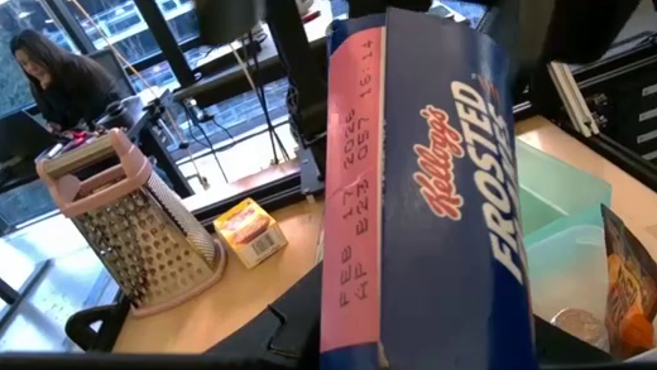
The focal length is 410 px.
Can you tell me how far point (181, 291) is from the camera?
593 mm

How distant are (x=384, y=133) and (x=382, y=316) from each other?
0.094 feet

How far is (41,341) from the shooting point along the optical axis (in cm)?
221.4

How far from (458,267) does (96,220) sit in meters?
0.578

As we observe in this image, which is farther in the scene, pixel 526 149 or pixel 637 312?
pixel 526 149

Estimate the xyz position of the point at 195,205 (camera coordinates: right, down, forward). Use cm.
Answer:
(-26.1, 4.0, 81.1)

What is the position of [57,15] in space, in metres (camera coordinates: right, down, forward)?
(-1.884, -1.177, 2.942)

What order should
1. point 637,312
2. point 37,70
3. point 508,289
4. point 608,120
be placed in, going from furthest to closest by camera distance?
1. point 37,70
2. point 608,120
3. point 637,312
4. point 508,289

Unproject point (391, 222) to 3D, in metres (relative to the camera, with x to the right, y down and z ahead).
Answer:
(0.009, 0.006, 0.060)

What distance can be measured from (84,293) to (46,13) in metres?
1.988

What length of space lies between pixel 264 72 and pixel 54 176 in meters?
0.654

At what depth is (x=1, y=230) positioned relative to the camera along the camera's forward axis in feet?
11.650

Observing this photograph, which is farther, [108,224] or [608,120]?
[608,120]

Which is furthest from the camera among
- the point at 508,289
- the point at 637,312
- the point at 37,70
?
the point at 37,70

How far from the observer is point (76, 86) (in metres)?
2.144

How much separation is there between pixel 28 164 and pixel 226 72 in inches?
59.44

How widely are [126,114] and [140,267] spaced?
176.8 cm

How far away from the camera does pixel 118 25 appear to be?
3.043 meters

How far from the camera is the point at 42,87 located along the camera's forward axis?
6.843ft

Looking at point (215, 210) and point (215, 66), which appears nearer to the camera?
point (215, 210)

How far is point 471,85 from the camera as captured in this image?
0.072 meters

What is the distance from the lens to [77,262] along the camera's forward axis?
2889 millimetres

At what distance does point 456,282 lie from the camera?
0.057m
